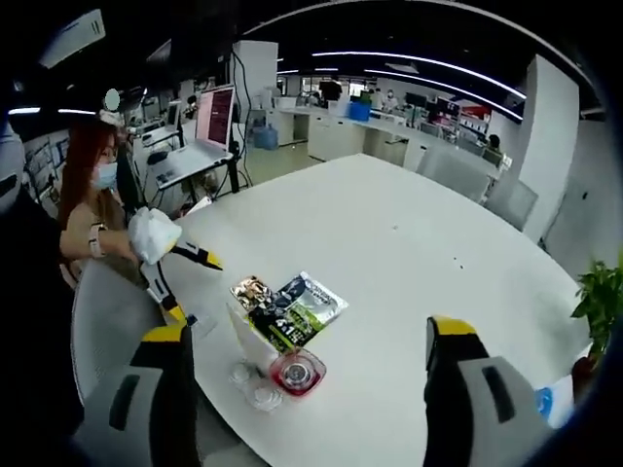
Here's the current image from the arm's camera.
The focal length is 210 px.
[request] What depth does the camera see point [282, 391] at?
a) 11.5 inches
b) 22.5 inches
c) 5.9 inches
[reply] c
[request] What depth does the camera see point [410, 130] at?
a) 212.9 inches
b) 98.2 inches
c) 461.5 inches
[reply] b
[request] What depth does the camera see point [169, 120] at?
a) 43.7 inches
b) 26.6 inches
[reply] a
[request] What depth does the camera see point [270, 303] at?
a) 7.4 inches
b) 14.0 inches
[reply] b
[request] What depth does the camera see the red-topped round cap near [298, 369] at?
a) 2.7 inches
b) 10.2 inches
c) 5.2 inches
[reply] c
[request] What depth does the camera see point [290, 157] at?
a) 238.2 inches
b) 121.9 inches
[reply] b
